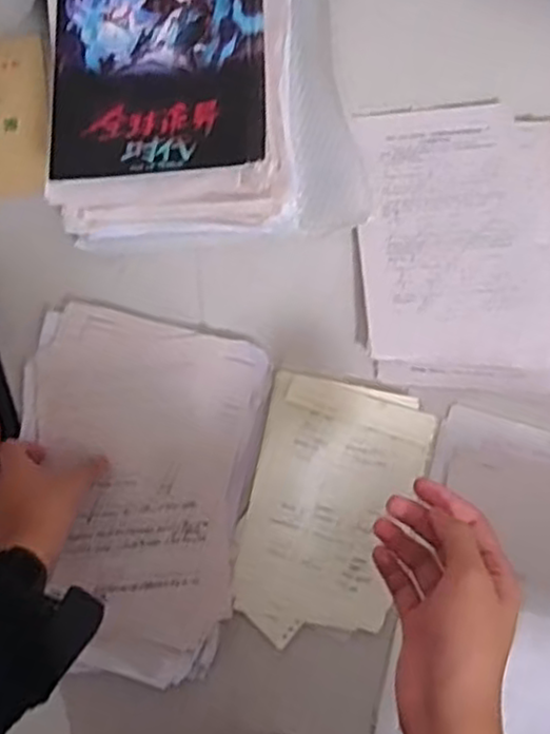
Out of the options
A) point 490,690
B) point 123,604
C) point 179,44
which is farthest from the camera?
point 123,604

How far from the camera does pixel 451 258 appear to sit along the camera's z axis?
28.57 inches

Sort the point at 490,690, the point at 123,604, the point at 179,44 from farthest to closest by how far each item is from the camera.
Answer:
the point at 123,604 → the point at 179,44 → the point at 490,690

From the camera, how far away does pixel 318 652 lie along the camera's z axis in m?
0.731

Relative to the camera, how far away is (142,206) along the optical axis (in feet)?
2.210

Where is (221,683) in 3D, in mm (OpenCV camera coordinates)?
(-46, 273, 727)

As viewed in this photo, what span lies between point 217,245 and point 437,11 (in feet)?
1.176

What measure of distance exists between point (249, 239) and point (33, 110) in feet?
0.968

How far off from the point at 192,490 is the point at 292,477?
9.5 centimetres

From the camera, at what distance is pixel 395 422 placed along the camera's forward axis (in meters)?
0.724

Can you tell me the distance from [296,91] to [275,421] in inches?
13.85

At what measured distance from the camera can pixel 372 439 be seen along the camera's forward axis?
2.395ft

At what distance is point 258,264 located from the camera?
0.752 m

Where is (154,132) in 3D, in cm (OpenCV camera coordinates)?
(-10.7, -20.7, 61.9)

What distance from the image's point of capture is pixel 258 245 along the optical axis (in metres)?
0.747

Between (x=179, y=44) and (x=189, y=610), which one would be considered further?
(x=189, y=610)

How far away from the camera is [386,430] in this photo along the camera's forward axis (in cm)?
72.6

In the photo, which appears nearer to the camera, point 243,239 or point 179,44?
point 179,44

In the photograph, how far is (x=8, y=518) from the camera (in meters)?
0.609

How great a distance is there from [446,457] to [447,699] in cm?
32.2

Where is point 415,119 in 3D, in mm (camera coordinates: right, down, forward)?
(150, -263, 737)

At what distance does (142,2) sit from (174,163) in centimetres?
16.3

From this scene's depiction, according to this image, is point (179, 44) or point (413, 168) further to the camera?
point (413, 168)
